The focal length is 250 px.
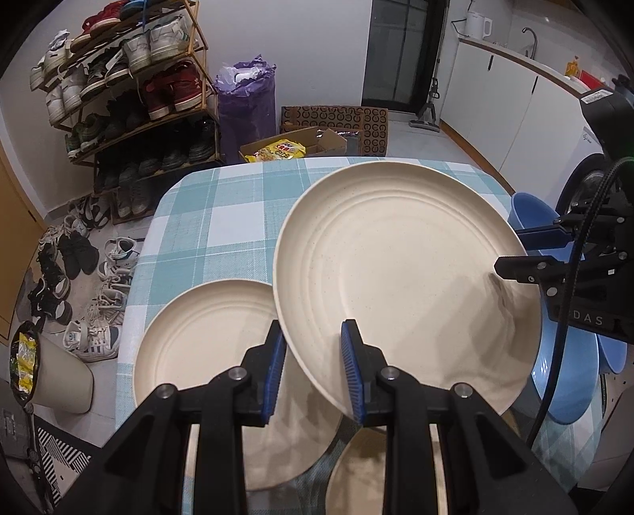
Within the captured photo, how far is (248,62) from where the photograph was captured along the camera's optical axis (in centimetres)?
66.8

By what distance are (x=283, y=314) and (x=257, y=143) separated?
0.758 meters

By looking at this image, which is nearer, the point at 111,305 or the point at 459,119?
the point at 111,305

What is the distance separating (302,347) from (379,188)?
0.456 ft

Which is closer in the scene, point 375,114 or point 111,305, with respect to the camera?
point 111,305

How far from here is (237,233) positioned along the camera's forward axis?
30.5 centimetres

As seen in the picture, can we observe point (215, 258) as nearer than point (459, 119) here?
Yes

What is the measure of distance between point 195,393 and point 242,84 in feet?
2.468

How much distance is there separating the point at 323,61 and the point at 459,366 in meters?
1.102

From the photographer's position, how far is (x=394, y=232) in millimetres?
179

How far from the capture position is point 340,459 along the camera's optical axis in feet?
0.445

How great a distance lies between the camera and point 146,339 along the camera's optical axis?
18.7cm

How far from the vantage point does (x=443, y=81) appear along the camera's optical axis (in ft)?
4.440

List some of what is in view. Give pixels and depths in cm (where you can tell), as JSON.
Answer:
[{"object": "shoe rack", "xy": [129, 98]}, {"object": "checked tablecloth", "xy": [221, 221], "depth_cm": 31.6}, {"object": "large cream plate", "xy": [396, 269], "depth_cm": 16.5}, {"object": "cardboard box", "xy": [334, 142], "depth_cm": 81.1}, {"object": "purple bag", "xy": [249, 98], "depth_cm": 59.1}]

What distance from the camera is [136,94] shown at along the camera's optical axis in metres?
0.560

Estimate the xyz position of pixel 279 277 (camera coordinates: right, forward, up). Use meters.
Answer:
(-0.020, 0.130, -0.010)

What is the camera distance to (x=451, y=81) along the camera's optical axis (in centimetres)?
132.6

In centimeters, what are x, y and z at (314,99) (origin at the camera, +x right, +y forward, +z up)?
(-0.9, 92.6, 70.0)
